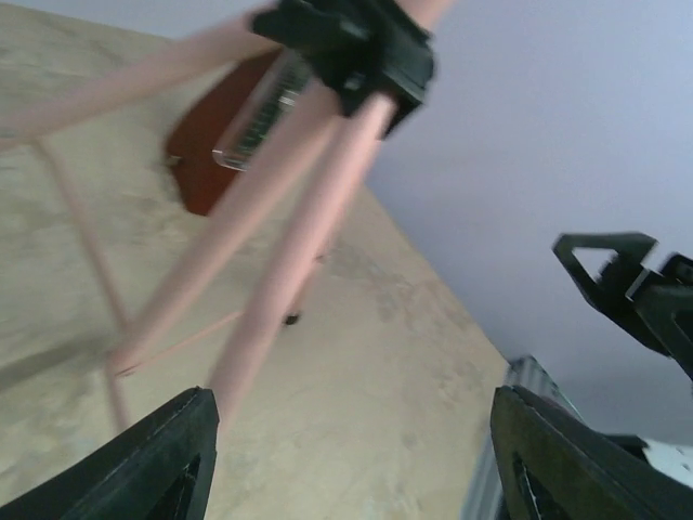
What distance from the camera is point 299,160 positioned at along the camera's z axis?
0.162 metres

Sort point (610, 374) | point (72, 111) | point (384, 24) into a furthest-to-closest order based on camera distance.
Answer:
point (610, 374)
point (72, 111)
point (384, 24)

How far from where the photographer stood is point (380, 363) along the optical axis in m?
0.490

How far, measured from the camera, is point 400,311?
58.5 centimetres

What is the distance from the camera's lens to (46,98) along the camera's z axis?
0.393 meters

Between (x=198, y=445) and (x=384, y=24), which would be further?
(x=384, y=24)

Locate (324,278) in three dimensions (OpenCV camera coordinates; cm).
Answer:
(-2.9, 2.1, 51.5)

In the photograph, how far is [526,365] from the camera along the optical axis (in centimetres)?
75.6

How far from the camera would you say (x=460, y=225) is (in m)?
0.760

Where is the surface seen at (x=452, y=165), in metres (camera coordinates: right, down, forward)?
(0.182, -0.168, 0.738)

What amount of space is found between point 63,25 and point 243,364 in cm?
52.9

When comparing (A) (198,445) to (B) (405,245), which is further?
(B) (405,245)

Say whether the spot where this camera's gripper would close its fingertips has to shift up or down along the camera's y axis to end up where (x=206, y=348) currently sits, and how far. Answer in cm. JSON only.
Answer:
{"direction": "down", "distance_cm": 3.9}

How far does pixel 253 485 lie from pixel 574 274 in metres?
0.283

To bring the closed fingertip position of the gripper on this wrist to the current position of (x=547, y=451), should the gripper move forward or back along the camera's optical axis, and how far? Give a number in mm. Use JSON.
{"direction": "back", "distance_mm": 26}

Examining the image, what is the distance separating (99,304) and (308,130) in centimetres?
24.8

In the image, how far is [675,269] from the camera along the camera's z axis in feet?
1.007

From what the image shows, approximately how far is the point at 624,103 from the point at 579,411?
529mm

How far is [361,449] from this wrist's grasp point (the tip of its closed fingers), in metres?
0.335

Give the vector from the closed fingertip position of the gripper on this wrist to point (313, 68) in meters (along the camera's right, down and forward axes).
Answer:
(-0.012, -0.092, 0.033)

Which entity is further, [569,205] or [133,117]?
[569,205]

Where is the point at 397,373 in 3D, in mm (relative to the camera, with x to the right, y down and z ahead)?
(59, 132, 502)

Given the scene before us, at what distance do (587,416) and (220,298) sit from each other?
0.715 meters

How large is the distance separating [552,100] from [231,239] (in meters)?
0.630

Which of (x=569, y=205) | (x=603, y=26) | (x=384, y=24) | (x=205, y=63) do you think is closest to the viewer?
(x=384, y=24)

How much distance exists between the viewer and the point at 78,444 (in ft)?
0.835

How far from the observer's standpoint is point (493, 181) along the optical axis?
28.18 inches
